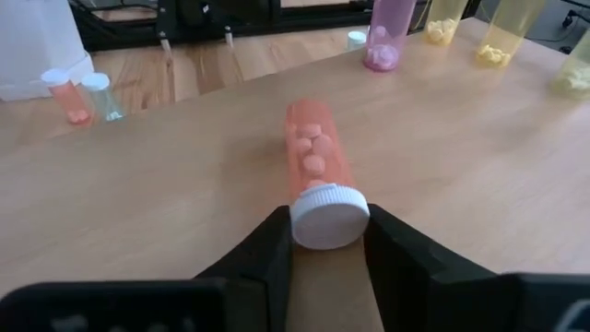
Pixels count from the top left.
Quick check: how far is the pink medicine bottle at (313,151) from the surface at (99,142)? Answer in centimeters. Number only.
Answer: 10.8
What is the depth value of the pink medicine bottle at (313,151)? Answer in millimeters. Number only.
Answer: 113
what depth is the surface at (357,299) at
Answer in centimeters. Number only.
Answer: 10.0
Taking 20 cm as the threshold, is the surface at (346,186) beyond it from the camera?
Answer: No.
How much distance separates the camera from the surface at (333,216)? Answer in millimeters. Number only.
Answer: 94
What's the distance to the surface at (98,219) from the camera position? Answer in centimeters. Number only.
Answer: 11.7
